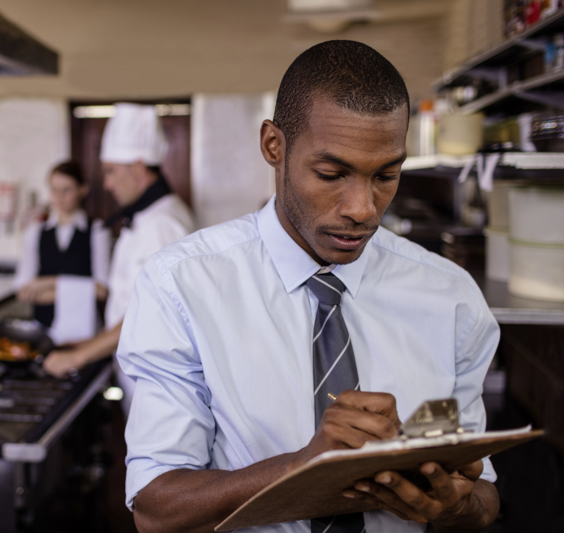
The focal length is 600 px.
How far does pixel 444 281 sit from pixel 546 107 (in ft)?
5.24

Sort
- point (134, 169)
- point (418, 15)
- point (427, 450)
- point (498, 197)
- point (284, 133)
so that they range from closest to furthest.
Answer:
point (427, 450), point (284, 133), point (498, 197), point (134, 169), point (418, 15)

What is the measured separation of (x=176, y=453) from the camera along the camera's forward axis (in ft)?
3.34

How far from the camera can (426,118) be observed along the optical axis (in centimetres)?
300

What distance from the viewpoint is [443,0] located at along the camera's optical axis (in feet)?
16.7

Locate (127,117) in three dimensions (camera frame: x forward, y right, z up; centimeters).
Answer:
(287, -74, 71)

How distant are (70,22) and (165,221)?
363cm

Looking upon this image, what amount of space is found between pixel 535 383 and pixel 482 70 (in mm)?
1401

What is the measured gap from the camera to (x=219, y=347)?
109 cm

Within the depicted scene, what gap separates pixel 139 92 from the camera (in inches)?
207

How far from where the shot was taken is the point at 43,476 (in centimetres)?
218

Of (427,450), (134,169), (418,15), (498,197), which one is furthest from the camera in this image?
(418,15)

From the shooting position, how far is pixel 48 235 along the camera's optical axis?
3.50 meters

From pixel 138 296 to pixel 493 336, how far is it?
27.4 inches

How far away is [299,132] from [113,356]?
2048 mm

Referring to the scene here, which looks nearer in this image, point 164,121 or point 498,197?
point 498,197

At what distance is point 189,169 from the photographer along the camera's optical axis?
5.43 metres

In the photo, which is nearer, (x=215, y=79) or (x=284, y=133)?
(x=284, y=133)

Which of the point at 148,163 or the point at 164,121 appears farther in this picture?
the point at 164,121

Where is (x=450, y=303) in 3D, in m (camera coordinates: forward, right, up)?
(1.19, 0.33, -0.07)

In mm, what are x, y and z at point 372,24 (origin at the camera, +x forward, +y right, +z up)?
(5215, 777, 2088)

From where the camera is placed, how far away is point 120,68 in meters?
5.26

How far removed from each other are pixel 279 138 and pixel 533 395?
1.79 m
